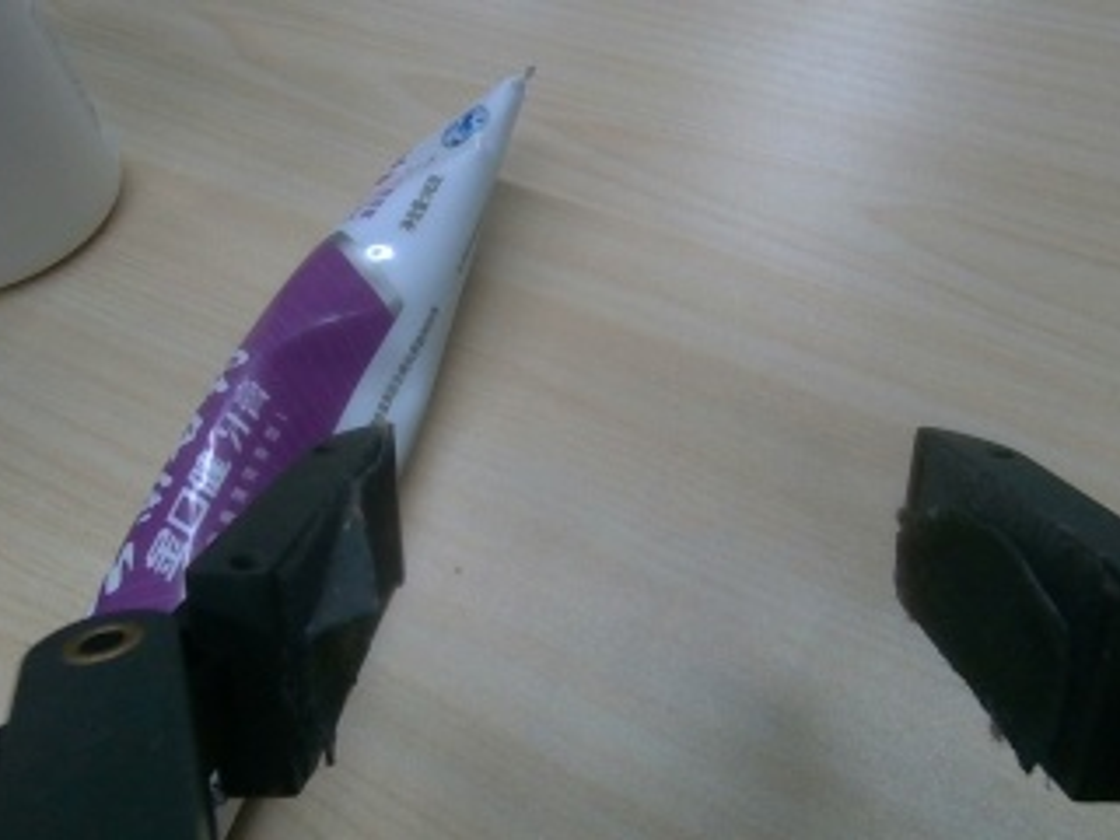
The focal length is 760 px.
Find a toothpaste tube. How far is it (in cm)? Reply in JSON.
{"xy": [330, 369], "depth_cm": 14.2}
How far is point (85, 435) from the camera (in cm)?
16.4
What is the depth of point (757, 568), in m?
0.14
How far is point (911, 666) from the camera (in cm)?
13.4
